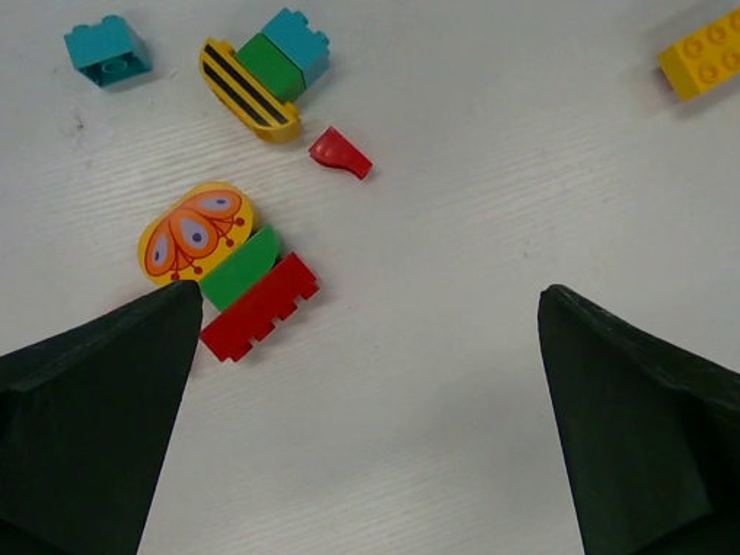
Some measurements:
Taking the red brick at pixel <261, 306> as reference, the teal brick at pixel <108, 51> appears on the left side in the photo.
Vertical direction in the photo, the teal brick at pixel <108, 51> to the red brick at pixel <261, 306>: down.
